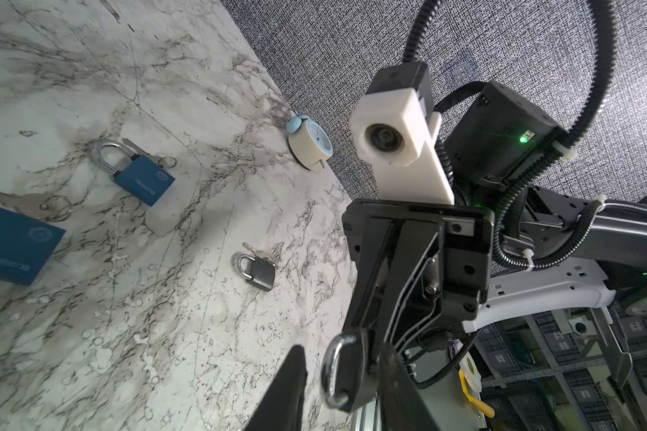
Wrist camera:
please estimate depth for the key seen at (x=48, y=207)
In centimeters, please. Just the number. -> 18.5
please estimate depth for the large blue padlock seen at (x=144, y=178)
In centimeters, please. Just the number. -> 23.8
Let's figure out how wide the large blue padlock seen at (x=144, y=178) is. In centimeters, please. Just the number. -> 3.2
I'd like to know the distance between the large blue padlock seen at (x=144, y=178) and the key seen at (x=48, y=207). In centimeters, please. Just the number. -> 6.5
